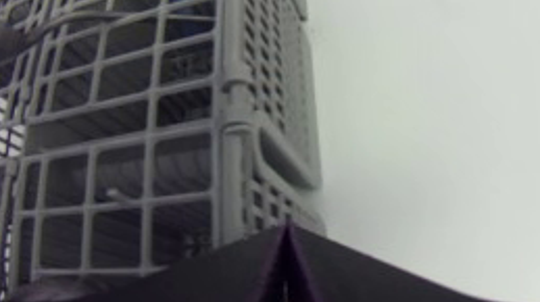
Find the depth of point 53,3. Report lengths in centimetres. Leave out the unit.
15.4
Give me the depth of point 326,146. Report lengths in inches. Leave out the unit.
9.3
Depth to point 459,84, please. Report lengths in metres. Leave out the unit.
0.222
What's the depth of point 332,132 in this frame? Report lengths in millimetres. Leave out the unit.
237
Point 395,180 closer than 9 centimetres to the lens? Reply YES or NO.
NO
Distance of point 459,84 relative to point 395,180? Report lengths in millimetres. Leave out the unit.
59
